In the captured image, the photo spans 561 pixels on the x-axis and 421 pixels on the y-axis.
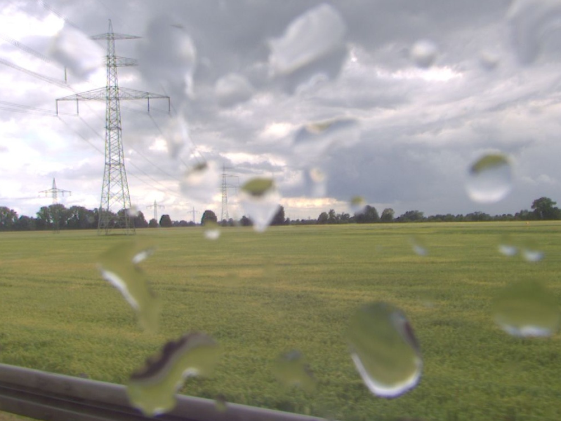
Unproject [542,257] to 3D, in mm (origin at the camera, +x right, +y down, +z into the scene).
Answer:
(19156, 3366, 40626)

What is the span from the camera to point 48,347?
1139cm

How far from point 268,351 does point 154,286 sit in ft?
47.0

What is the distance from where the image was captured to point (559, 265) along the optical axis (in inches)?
1340

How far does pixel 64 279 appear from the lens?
28.7m

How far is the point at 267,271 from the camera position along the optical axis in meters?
32.3

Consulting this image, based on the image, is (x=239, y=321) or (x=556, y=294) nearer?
(x=239, y=321)

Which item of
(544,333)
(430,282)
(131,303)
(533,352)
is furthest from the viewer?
(430,282)

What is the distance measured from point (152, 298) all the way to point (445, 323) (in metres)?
11.4

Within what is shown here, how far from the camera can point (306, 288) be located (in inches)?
917

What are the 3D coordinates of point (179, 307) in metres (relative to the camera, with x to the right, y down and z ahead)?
(-3.34, 3.09, 17.99)

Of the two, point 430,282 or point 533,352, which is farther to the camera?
point 430,282

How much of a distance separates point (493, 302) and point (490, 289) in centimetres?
450

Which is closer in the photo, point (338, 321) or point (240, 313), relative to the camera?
point (338, 321)

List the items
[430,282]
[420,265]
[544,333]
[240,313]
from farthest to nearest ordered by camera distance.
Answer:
[420,265], [430,282], [240,313], [544,333]

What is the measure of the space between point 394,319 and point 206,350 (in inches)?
239

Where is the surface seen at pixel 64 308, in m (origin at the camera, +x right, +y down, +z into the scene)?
(-7.21, 3.15, 18.00)

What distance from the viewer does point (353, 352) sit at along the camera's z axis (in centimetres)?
1171

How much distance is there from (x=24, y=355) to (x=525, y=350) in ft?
33.5

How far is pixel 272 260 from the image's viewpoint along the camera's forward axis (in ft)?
142

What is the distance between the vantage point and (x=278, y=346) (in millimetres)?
12444

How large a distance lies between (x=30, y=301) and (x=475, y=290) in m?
17.6

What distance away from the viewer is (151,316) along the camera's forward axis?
16.4 meters
